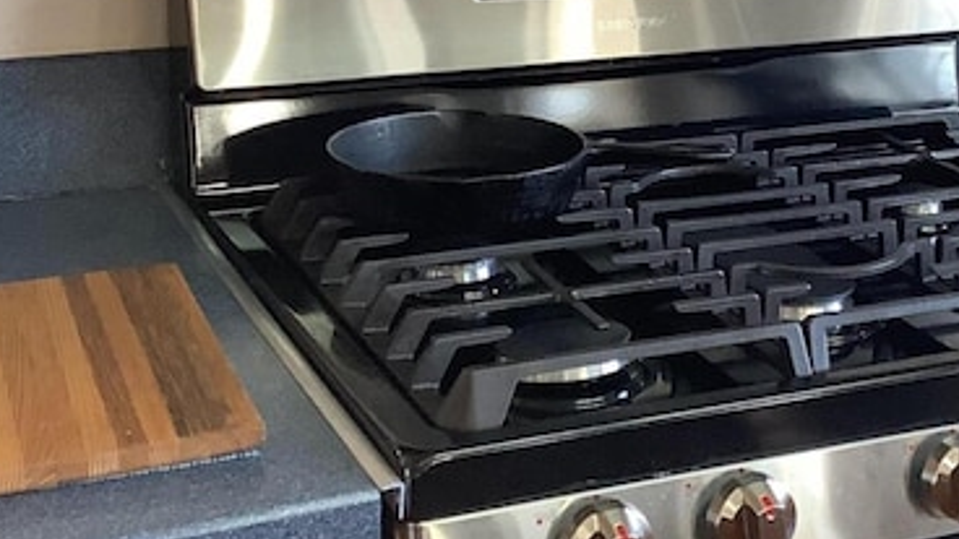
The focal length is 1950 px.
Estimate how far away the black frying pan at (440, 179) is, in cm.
149.1
